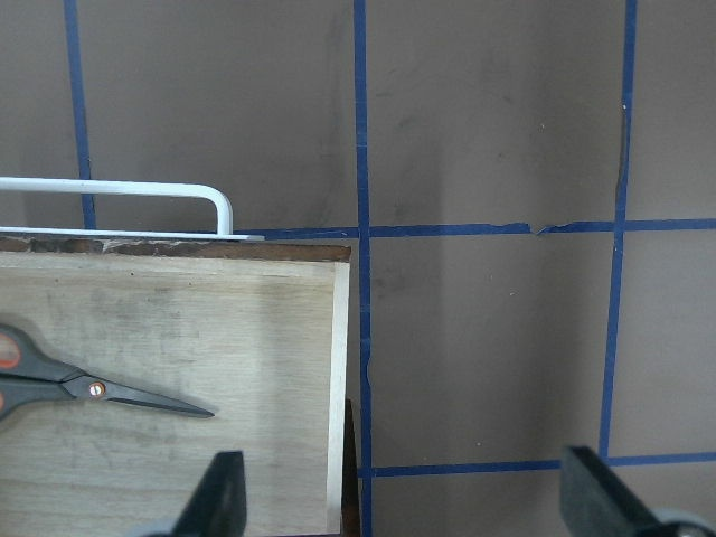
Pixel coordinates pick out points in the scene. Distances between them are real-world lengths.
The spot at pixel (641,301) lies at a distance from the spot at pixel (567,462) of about 41.7 cm.
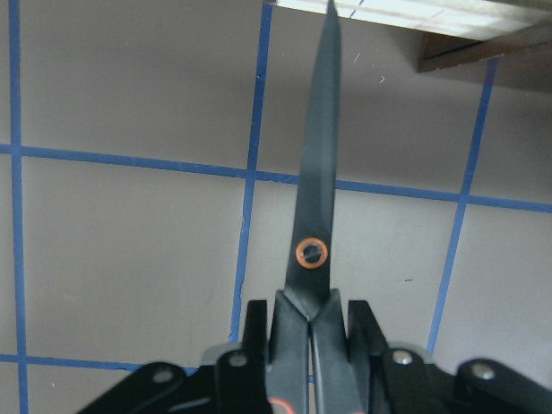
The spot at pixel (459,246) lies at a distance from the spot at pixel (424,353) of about 40.1 cm.
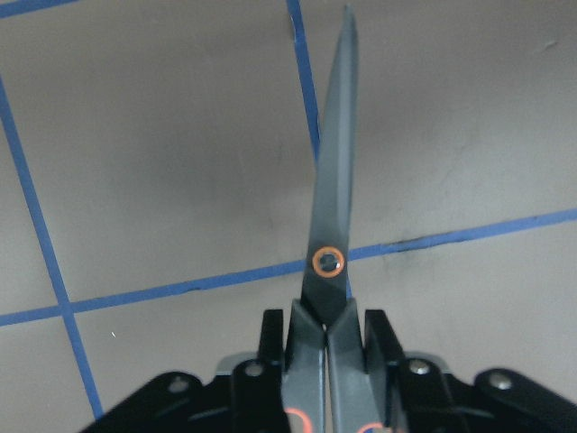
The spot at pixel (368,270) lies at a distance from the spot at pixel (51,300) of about 26.2 cm.
